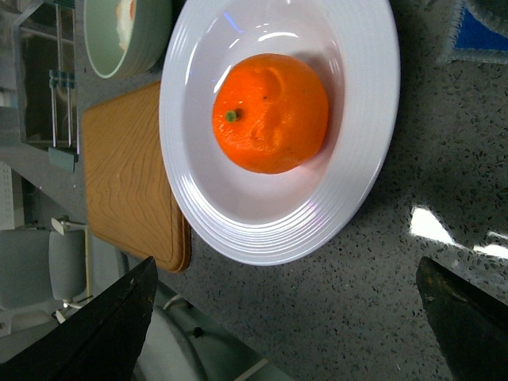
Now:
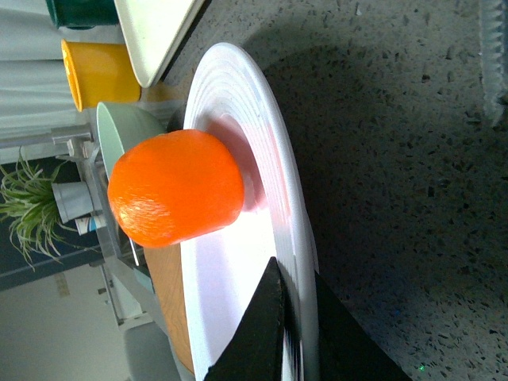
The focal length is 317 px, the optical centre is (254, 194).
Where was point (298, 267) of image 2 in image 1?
moved
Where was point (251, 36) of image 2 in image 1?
out of view
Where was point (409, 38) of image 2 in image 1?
out of view
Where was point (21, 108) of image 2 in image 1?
out of view
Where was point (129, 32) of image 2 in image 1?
out of view
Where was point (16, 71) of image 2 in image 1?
out of view
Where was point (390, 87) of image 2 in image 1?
out of view
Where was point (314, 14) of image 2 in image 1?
out of view
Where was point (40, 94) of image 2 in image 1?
out of view
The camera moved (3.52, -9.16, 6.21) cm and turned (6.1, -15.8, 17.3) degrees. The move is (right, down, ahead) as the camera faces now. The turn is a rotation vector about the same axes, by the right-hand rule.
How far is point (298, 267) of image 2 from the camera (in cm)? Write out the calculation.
Match in image 1: it moved, so can't triangulate
Depth ≈ 7.1 cm
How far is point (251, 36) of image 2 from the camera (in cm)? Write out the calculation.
Match in image 1: out of view, so can't triangulate
Depth ≈ 17.0 cm
